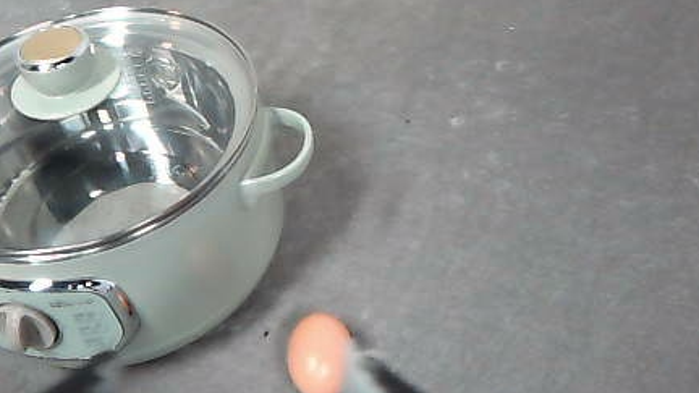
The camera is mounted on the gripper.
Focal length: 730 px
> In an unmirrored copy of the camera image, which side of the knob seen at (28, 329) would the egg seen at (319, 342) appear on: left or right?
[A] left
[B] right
[B] right
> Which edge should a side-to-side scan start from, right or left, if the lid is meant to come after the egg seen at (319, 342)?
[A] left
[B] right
[B] right
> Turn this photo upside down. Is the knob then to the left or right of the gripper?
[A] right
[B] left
[A] right
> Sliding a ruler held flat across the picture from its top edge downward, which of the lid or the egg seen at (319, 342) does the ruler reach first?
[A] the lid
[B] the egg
[A] the lid
